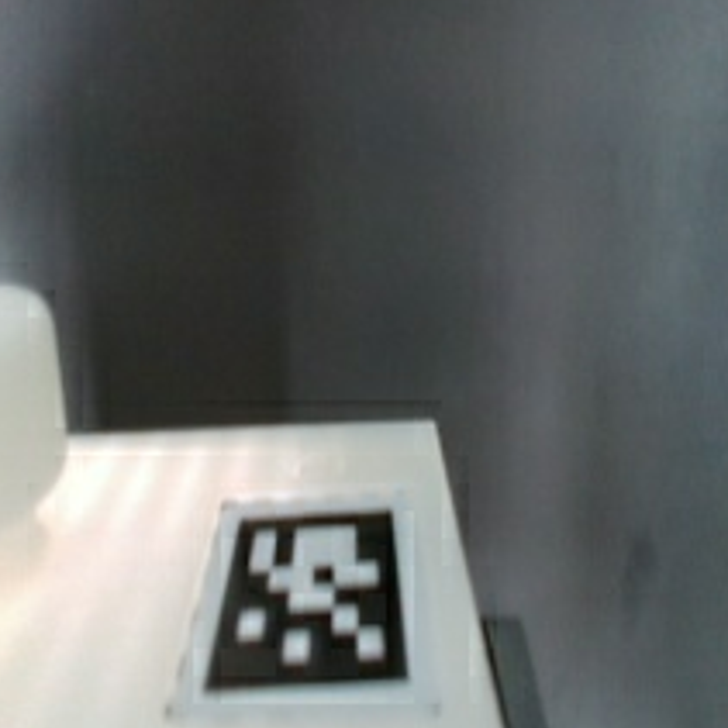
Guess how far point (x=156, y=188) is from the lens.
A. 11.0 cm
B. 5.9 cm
A
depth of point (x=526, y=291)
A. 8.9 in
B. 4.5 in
B
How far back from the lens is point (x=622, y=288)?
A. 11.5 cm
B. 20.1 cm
A
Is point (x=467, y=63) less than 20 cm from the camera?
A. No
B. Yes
B
